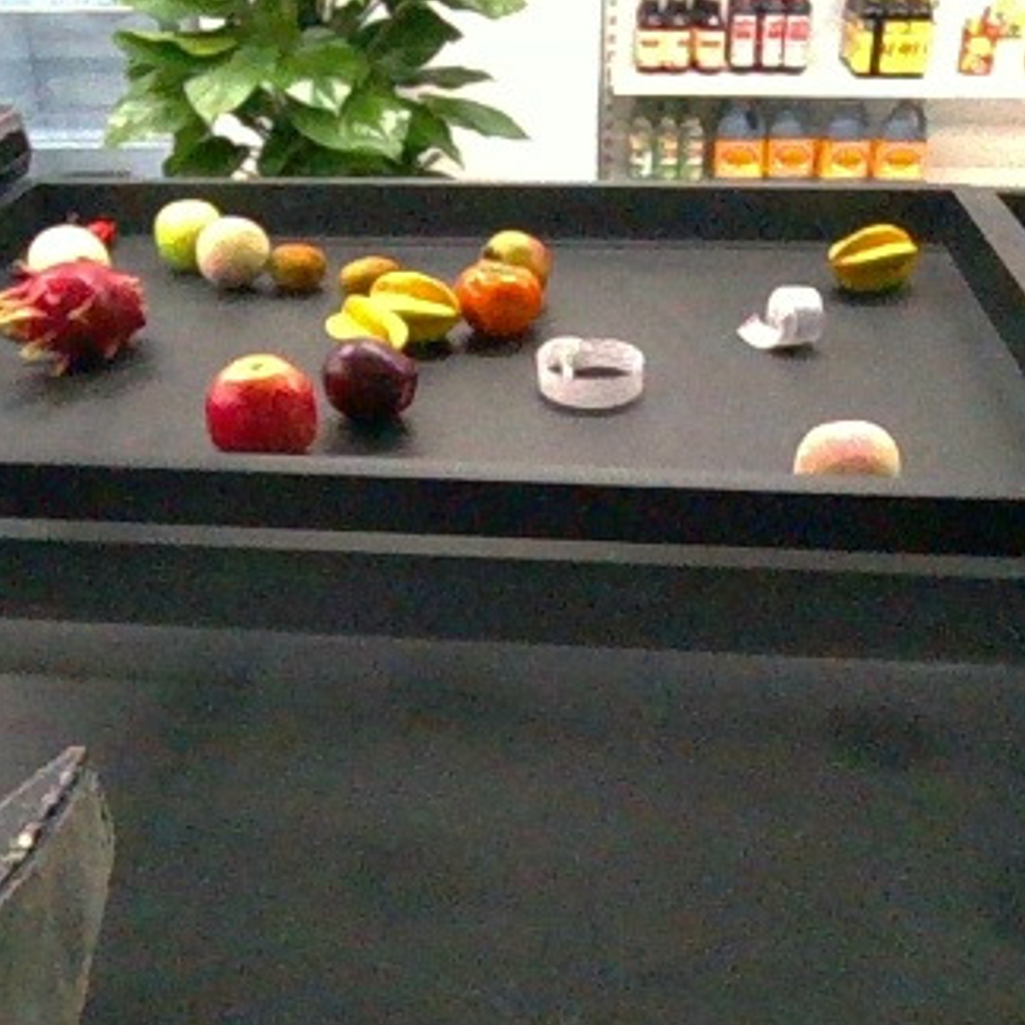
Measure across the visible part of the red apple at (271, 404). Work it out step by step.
Actual size ≈ 8.8 cm
Opposite edges: (207, 404), (314, 404)
Size in pixels = 314 - 207 = 107 px
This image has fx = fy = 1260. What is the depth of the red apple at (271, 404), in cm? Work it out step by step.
Distance = focal length * actual size / size in pixels = 1260 * 8.8 / 107 = 103.6 cm
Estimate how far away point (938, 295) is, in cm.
133.5
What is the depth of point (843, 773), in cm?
72.3
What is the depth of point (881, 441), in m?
0.98
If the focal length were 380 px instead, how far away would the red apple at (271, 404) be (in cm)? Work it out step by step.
Distance = focal length * actual size / size in pixels = 380 * 8.8 / 107 = 31.3 cm
